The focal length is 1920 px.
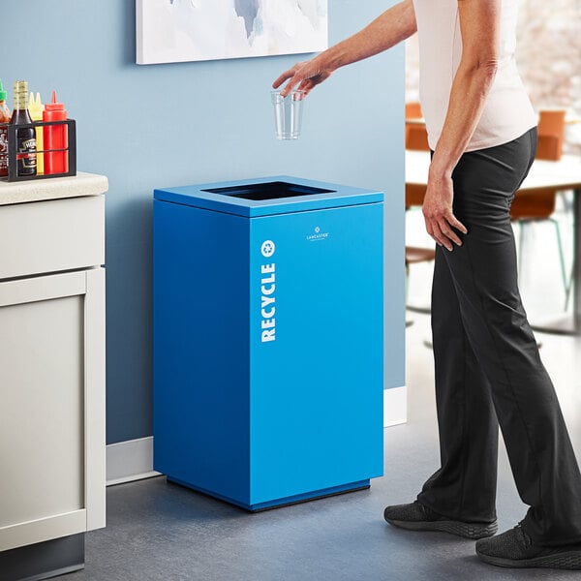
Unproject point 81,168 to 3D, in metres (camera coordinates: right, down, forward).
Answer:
(-0.58, -0.34, 5.35)

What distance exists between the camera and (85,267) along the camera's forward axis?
449 centimetres

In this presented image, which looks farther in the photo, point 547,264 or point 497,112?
point 547,264

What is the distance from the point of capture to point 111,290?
5530 mm

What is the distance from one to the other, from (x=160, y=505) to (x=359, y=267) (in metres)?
0.87

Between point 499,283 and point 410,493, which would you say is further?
point 410,493

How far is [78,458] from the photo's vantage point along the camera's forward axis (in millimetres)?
4588

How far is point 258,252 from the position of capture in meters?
5.00

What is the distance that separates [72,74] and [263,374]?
3.23ft

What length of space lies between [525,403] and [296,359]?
2.75 ft

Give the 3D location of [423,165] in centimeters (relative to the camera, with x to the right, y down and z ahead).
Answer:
(63, -59, 903)

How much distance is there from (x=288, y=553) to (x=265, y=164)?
59.6 inches

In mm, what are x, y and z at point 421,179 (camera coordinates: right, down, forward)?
(566, -478, 8282)

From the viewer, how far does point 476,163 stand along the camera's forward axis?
177 inches

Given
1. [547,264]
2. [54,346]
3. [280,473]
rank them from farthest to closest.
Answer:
1. [547,264]
2. [280,473]
3. [54,346]

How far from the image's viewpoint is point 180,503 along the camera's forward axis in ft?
17.8

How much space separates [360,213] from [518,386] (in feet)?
3.03

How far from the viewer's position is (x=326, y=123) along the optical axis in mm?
6092

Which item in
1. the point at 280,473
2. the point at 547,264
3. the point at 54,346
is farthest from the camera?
the point at 547,264

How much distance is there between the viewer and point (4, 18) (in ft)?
16.6

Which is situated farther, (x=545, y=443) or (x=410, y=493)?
(x=410, y=493)

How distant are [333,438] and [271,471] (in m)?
0.27

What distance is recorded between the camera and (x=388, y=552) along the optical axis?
4.88m
